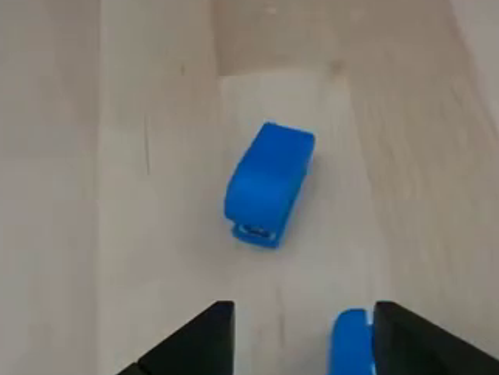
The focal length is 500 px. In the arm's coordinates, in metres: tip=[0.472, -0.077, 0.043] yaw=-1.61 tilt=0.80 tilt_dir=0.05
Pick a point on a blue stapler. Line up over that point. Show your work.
Blue stapler: at (267, 182)
Where the gripper would land: (303, 365)
Gap right in the image ≈ -0.008 m
Gap up in the image ≈ 0.048 m
Image right, in the arm's axes = (cos(yaw), sin(yaw)) = (cos(-1.61), sin(-1.61)) = (-0.039, -0.999)
Image up, in the arm's axes = (-sin(yaw), cos(yaw)) = (0.999, -0.039)
Move = gap right × image right + gap up × image up = -0.008 × (-0.039, -0.999) + 0.048 × (0.999, -0.039) = (0.048, 0.006) m
Target = tip + move = (0.472, -0.077) + (0.048, 0.006) = (0.520, -0.071) m
Distance to move = √(0.048² + 0.006²) = 0.048 m
Lined up before moving (within 0.02 m)? 0.048 ≥ 0.02, so no
